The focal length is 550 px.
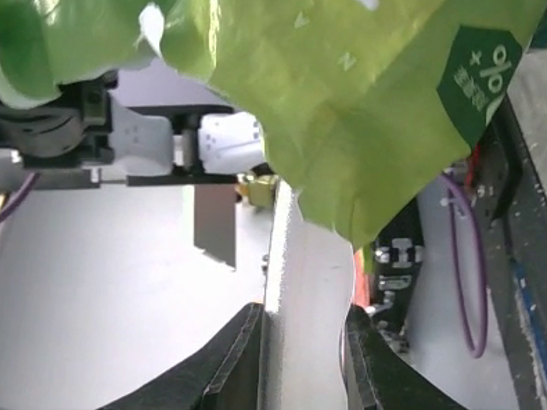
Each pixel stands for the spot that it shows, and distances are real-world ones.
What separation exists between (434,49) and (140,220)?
11.165 feet

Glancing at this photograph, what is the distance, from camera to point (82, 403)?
9.097ft

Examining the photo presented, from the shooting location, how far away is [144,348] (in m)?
2.925

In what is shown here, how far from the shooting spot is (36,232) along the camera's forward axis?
342.3 centimetres

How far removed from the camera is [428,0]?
11.1 cm

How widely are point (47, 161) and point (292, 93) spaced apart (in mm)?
304

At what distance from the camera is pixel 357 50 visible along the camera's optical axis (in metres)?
0.116

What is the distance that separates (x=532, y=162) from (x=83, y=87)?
0.891ft

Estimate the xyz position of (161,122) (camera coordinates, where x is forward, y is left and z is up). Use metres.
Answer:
(0.571, 0.112, 0.082)

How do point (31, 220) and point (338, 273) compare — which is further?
point (31, 220)

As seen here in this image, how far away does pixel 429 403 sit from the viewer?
76 mm

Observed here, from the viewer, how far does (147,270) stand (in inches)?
125.81

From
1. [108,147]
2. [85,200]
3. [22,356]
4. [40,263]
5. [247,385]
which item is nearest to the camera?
[247,385]

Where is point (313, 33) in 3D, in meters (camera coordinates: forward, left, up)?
(0.119, -0.009, 0.037)

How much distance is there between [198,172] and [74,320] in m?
2.720

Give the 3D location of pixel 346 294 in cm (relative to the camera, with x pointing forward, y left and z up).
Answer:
(13.8, -1.9, -2.3)

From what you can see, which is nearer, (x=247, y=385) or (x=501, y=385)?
(x=247, y=385)

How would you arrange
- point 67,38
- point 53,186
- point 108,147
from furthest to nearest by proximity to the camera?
point 53,186 → point 108,147 → point 67,38

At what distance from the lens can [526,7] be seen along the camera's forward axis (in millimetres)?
119

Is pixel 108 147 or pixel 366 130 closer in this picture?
pixel 366 130

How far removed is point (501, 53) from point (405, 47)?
2.4 cm

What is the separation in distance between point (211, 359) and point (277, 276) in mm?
44

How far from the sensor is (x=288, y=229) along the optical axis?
143mm
